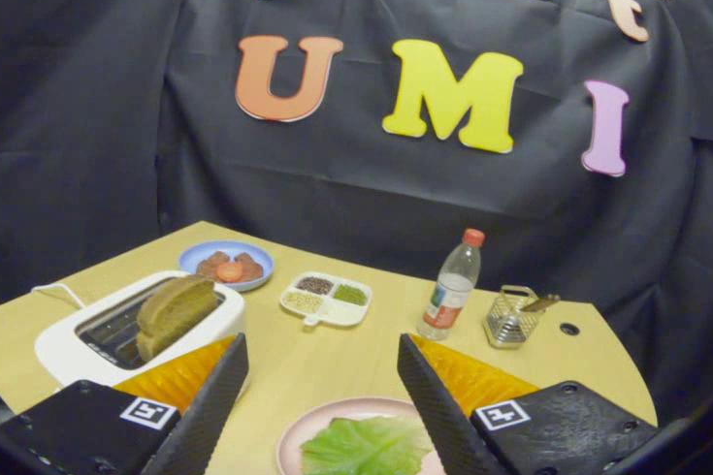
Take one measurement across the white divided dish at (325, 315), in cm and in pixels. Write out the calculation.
True span ≈ 16.6 cm
Edges: (281, 292), (368, 310)
Span in the image = √((368 - 281)² + (310 - 292)²) = 89 px
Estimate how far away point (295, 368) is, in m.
0.38
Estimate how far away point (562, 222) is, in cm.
72.3
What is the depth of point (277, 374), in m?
0.36
